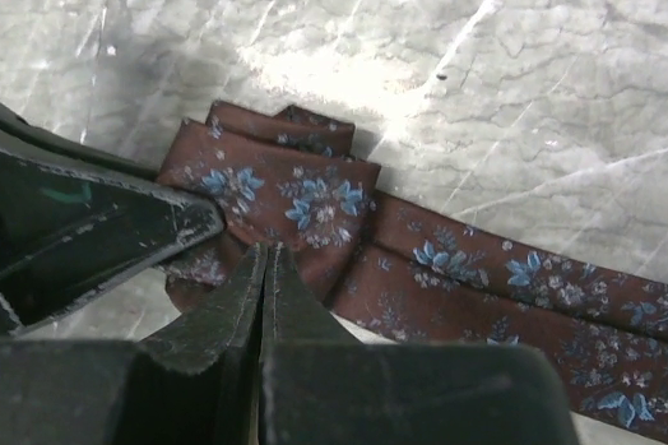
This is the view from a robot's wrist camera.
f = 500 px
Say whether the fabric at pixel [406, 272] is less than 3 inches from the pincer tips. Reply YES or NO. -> YES
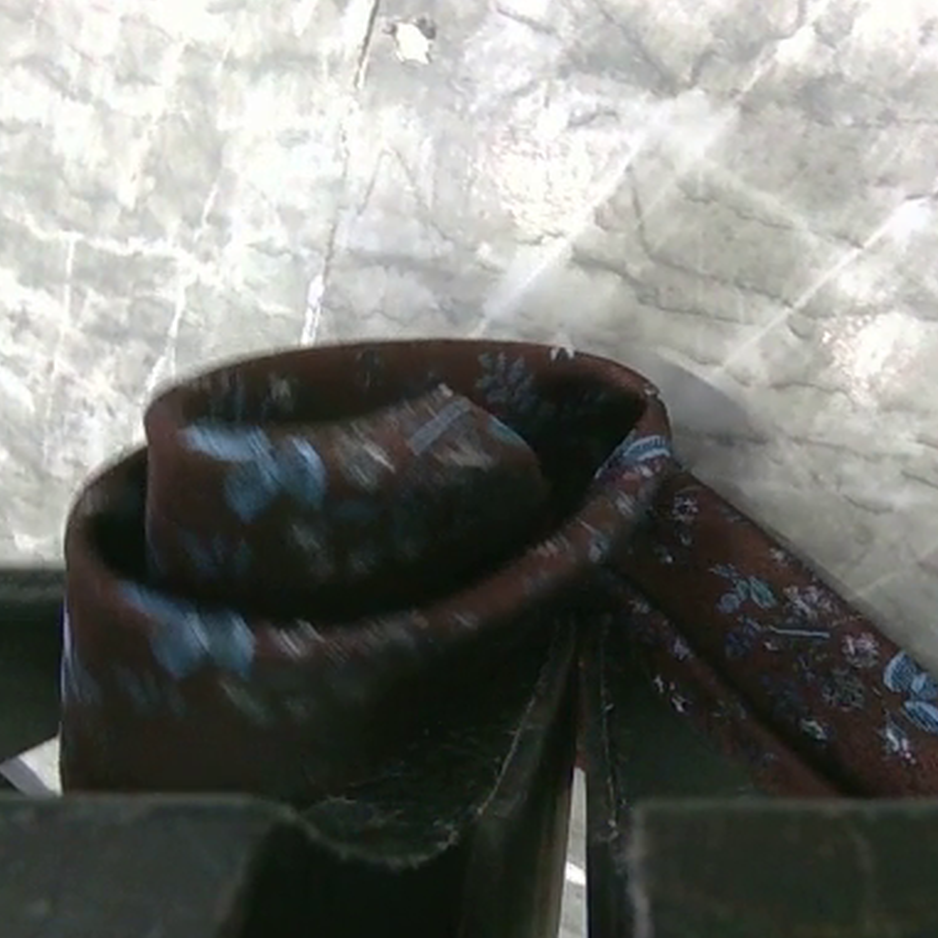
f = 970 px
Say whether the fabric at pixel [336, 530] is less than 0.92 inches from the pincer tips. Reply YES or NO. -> NO
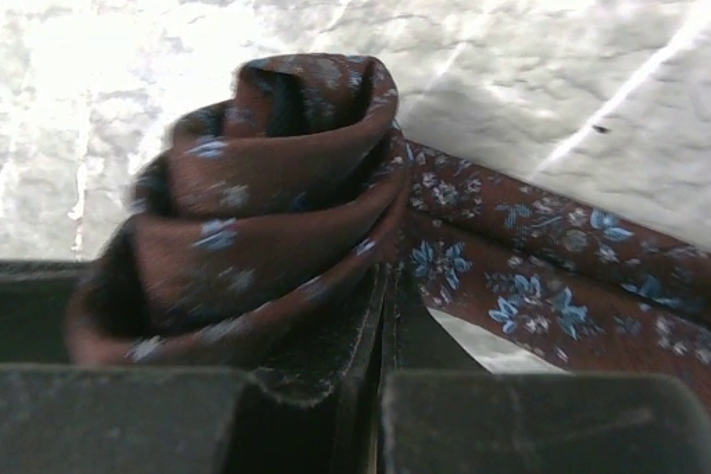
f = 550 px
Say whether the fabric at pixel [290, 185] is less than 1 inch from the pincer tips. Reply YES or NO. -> NO
